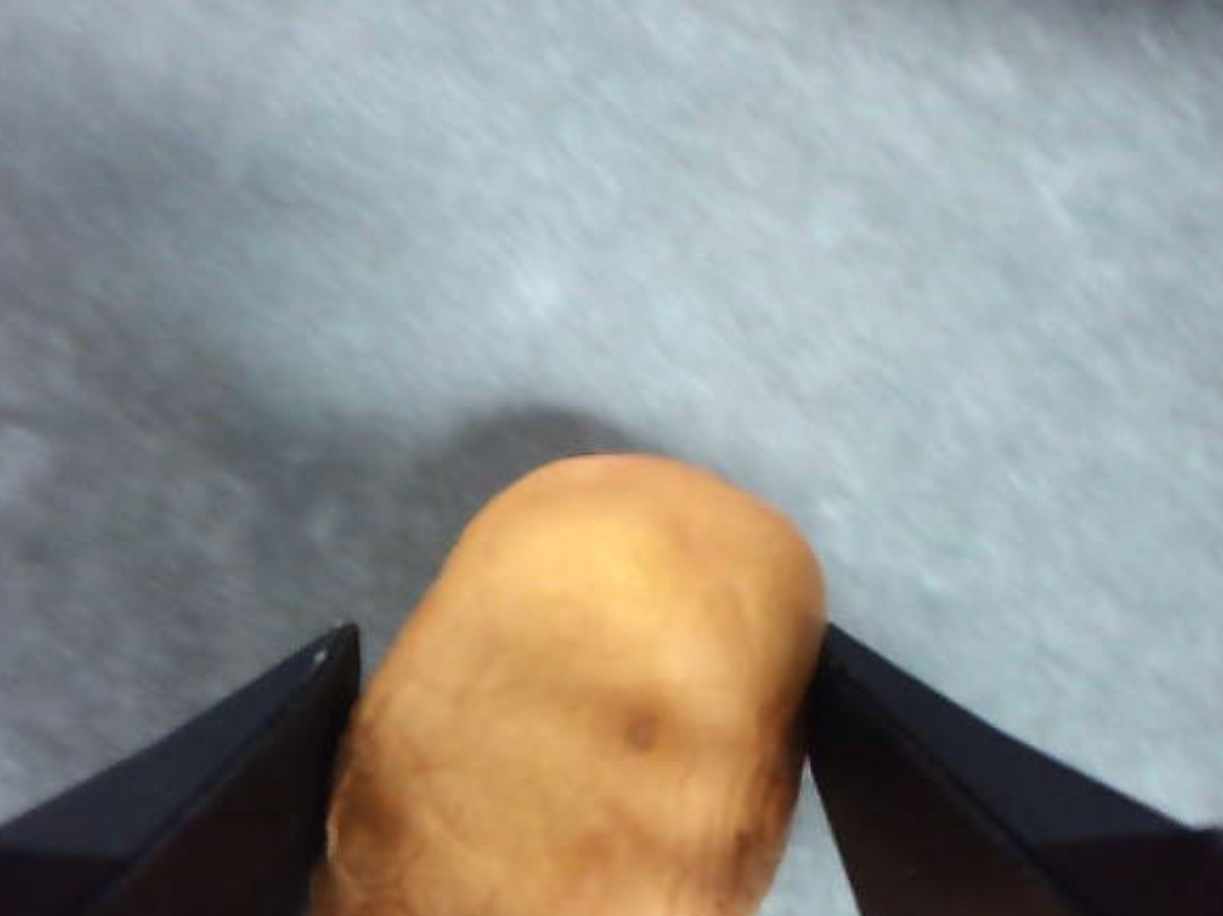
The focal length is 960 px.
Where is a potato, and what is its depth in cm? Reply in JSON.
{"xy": [568, 768], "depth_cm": 10.1}
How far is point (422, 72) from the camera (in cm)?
18.0
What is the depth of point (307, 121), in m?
0.18
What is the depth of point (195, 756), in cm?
9.3
